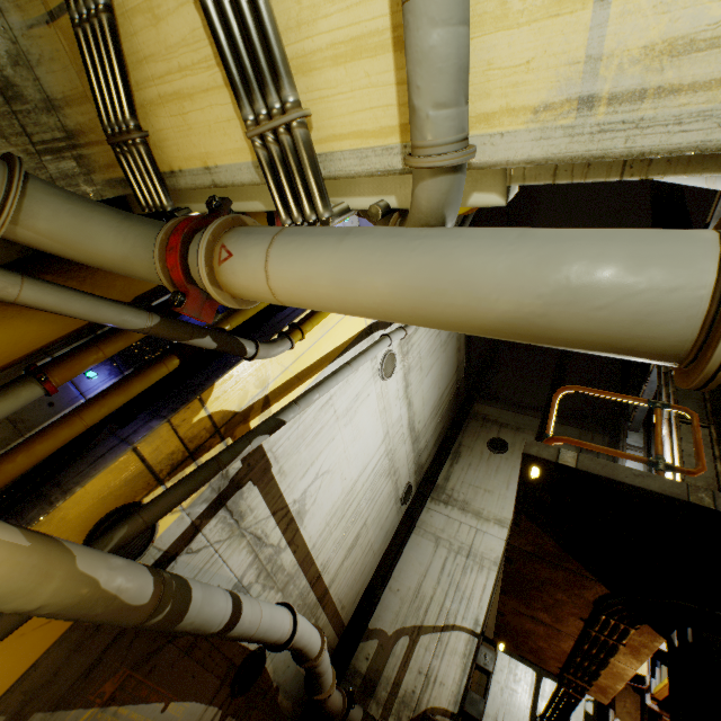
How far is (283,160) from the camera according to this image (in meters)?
2.14

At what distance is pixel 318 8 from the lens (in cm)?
171

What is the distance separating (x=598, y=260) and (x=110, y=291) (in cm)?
387

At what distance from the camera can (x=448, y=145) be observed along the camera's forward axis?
1533mm

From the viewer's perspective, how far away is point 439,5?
4.20 feet

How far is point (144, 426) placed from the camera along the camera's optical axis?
4.39 meters

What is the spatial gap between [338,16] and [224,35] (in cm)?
65

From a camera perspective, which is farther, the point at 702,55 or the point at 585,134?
the point at 585,134

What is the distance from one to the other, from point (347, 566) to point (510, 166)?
1039cm

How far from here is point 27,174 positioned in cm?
251

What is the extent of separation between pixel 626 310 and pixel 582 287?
159 millimetres

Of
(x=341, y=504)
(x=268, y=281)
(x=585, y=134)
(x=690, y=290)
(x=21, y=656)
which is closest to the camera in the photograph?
(x=690, y=290)

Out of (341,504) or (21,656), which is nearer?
(21,656)

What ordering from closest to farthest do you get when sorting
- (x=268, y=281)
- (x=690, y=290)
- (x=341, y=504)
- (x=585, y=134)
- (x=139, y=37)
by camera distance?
(x=690, y=290), (x=585, y=134), (x=268, y=281), (x=139, y=37), (x=341, y=504)

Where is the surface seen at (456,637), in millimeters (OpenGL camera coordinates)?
(2678, -7690, -10023)

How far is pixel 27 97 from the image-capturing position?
2854 millimetres

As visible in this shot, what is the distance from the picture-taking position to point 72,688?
4.09 metres

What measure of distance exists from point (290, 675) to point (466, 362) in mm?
12661

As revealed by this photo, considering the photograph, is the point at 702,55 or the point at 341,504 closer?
the point at 702,55

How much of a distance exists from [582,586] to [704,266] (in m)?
5.36

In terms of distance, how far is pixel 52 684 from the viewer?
3.90 meters

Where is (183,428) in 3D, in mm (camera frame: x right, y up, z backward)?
(-2290, -880, -4652)

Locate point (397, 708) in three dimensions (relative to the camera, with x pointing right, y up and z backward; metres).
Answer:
(0.92, -8.73, -9.05)
